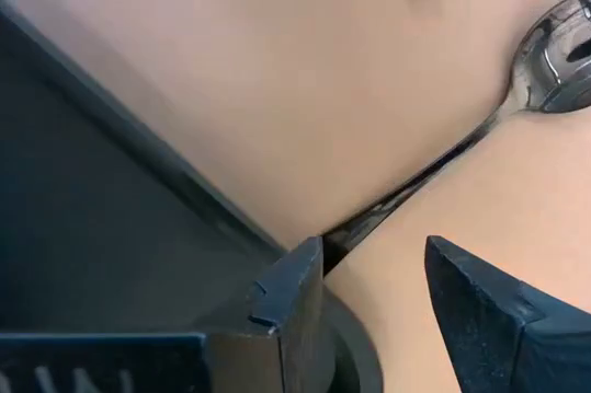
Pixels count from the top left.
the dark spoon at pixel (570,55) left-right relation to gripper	right
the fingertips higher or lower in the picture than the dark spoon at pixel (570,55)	lower
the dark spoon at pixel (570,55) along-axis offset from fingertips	5 centimeters
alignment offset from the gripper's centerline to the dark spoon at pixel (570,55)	right 7 centimeters and up 6 centimeters
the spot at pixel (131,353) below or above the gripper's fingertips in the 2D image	below
